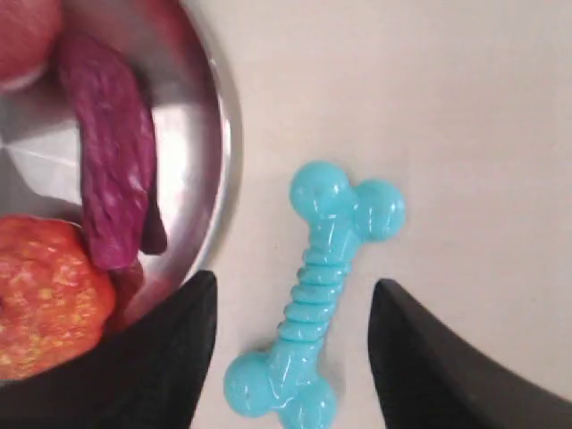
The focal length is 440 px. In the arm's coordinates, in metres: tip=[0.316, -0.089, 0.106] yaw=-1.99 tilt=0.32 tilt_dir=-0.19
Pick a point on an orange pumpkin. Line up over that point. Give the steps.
Orange pumpkin: pixel (40, 300)
Spot straight below the gripper: (300, 246)
Offset right in the image ≈ -0.118 m
Offset up in the image ≈ -0.021 m
Image right, in the arm's axes = (cos(yaw), sin(yaw)) = (cos(-1.99), sin(-1.99)) = (-0.407, -0.913)
Image up, in the arm's axes = (-sin(yaw), cos(yaw)) = (0.913, -0.407)
Move = offset right × image right + offset up × image up = -0.118 × (-0.407, -0.913) + (-0.021) × (0.913, -0.407) = (0.029, 0.116) m
Target = tip + move = (0.316, -0.089) + (0.029, 0.116) = (0.345, 0.027) m
Length of the move = √(0.029² + 0.116²) = 0.120 m
Lined up to begin with (within 0.02 m)? 0.120 ≥ 0.02, so no
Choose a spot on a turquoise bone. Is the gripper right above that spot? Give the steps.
Turquoise bone: pixel (315, 300)
Spot straight below the gripper: (300, 246)
Offset right in the image ≈ 0.008 m
Offset up in the image ≈ -0.025 m
Image right, in the arm's axes = (cos(yaw), sin(yaw)) = (cos(-1.99), sin(-1.99)) = (-0.407, -0.913)
Image up, in the arm's axes = (-sin(yaw), cos(yaw)) = (0.913, -0.407)
Move = offset right × image right + offset up × image up = 0.008 × (-0.407, -0.913) + (-0.025) × (0.913, -0.407) = (-0.026, 0.003) m
Target = tip + move = (0.316, -0.089) + (-0.026, 0.003) = (0.290, -0.086) m
Length of the move = √((-0.026)² + 0.003²) = 0.026 m
Lined up (within 0.02 m)? 0.026 ≥ 0.02, so no
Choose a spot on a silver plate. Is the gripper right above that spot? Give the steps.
Silver plate: pixel (219, 133)
Spot straight below the gripper: (300, 246)
Offset right in the image ≈ -0.046 m
Offset up in the image ≈ 0.062 m
Image right, in the arm's axes = (cos(yaw), sin(yaw)) = (cos(-1.99), sin(-1.99)) = (-0.407, -0.913)
Image up, in the arm's axes = (-sin(yaw), cos(yaw)) = (0.913, -0.407)
Move = offset right × image right + offset up × image up = -0.046 × (-0.407, -0.913) + 0.062 × (0.913, -0.407) = (0.075, 0.017) m
Target = tip + move = (0.316, -0.089) + (0.075, 0.017) = (0.391, -0.072) m
Length of the move = √(0.075² + 0.017²) = 0.077 m
Lined up (within 0.02 m)? 0.077 ≥ 0.02, so no
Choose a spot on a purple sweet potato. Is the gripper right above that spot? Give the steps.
Purple sweet potato: pixel (108, 151)
Spot straight below the gripper: (300, 246)
Offset right in the image ≈ -0.095 m
Offset up in the image ≈ 0.049 m
Image right, in the arm's axes = (cos(yaw), sin(yaw)) = (cos(-1.99), sin(-1.99)) = (-0.407, -0.913)
Image up, in the arm's axes = (-sin(yaw), cos(yaw)) = (0.913, -0.407)
Move = offset right × image right + offset up × image up = -0.095 × (-0.407, -0.913) + 0.049 × (0.913, -0.407) = (0.083, 0.067) m
Target = tip + move = (0.316, -0.089) + (0.083, 0.067) = (0.399, -0.022) m
Length of the move = √(0.083² + 0.067²) = 0.107 m
Lined up (within 0.02 m)? 0.107 ≥ 0.02, so no
